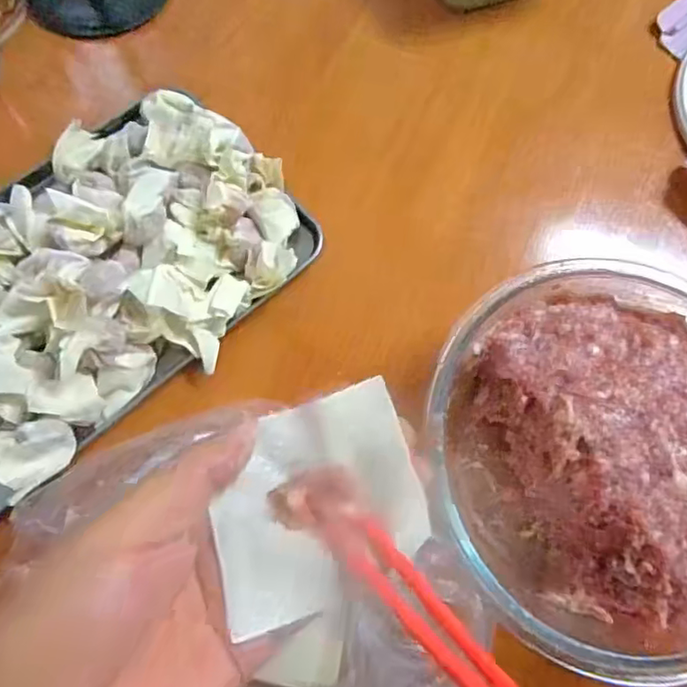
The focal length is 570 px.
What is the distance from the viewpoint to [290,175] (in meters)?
0.345

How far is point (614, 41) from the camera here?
37.0cm

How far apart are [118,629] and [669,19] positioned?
47.0cm

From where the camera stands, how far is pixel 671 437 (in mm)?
248

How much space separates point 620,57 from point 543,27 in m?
0.057

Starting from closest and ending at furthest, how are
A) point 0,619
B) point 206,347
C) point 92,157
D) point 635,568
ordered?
point 0,619 < point 635,568 < point 206,347 < point 92,157

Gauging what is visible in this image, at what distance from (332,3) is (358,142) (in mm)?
117

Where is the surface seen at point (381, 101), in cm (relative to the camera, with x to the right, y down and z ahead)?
(2.5, -15.9, 36.0)

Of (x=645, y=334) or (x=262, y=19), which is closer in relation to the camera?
(x=645, y=334)

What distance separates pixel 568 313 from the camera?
0.265 metres

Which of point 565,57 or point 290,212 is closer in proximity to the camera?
point 290,212

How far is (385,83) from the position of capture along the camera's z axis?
363 mm

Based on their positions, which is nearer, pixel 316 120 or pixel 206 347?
pixel 206 347

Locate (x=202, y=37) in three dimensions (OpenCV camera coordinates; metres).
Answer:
(-0.098, -0.212, 0.385)

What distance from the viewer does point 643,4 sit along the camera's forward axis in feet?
1.232

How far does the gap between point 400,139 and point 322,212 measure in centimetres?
7.2

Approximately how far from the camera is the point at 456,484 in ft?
0.946

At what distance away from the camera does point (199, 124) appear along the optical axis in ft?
1.098

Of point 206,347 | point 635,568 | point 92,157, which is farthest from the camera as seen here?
point 92,157

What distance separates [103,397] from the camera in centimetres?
30.4

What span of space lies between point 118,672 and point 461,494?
16.1 cm

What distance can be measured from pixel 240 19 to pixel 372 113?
0.409 ft

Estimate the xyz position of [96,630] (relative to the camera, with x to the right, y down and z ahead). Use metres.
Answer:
(-0.073, 0.084, 0.188)
